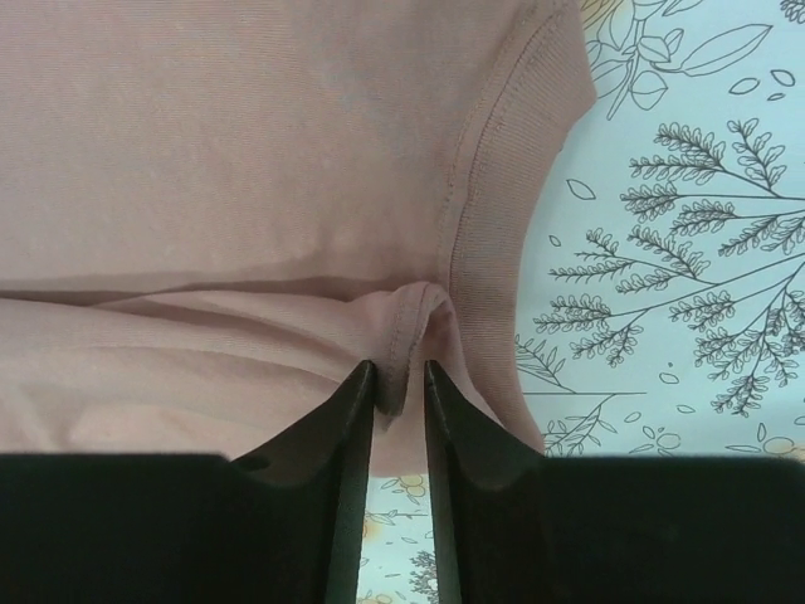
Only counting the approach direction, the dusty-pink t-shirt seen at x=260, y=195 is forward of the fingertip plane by 59 millimeters.
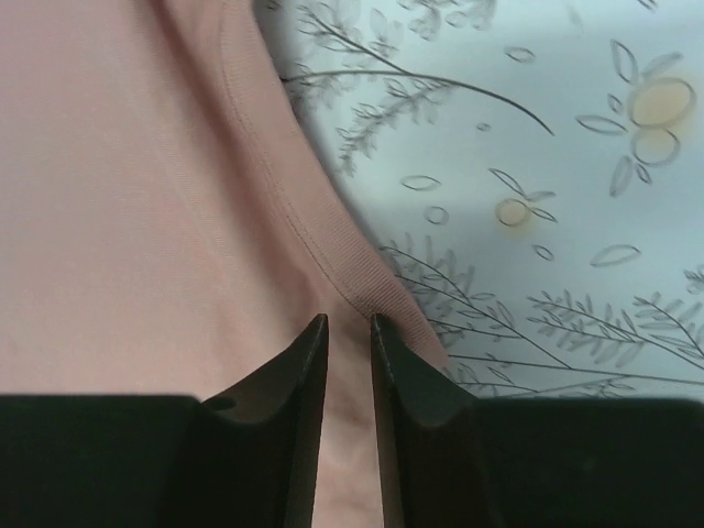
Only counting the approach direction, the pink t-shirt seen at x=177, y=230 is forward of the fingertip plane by 43 millimeters.
